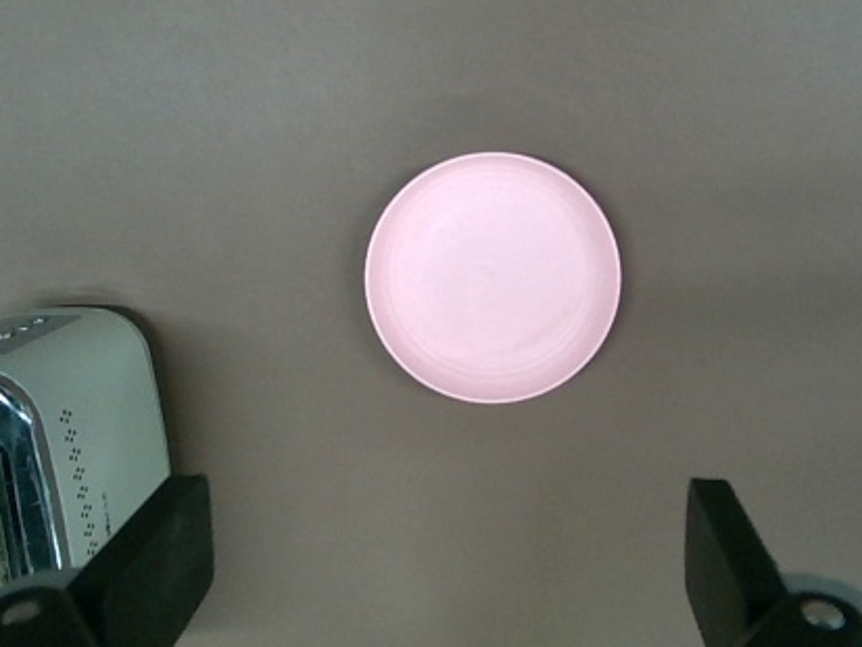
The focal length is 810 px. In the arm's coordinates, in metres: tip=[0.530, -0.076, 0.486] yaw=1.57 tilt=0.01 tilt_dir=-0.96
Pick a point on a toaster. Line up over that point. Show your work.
Toaster: pixel (30, 405)
Going straight down, the gripper lands at: (490, 244)
Gap right in the picture ≈ -0.281 m
Gap up in the picture ≈ -0.073 m
Picture right, in the arm's axes = (cos(yaw), sin(yaw)) = (cos(1.57), sin(1.57)) = (0.001, 1.000)
Picture up, in the arm's axes = (-sin(yaw), cos(yaw)) = (-1.000, 0.001)
Move = gap right × picture right + gap up × picture up = -0.281 × (0.001, 1.000) + (-0.073) × (-1.000, 0.001) = (0.073, -0.281) m
New position = tip + move = (0.530, -0.076) + (0.073, -0.281) = (0.603, -0.357) m
Distance to move = √(0.073² + (-0.281)²) = 0.290 m
Lined up already (within 0.02 m)? 0.290 ≥ 0.02, so no
